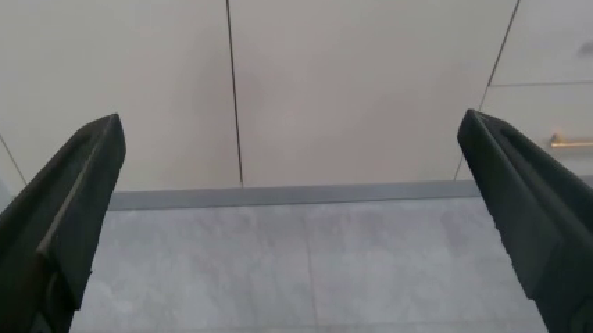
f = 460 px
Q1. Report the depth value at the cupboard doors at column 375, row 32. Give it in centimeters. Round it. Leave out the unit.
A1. 65

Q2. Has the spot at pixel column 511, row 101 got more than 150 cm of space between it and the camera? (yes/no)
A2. no

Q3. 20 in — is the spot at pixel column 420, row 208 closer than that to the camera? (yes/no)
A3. no

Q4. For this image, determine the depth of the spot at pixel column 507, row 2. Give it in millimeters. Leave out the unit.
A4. 636

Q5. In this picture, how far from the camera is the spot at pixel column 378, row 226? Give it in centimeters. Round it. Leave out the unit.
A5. 97

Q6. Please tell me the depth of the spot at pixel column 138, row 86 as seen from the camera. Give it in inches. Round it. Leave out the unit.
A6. 26

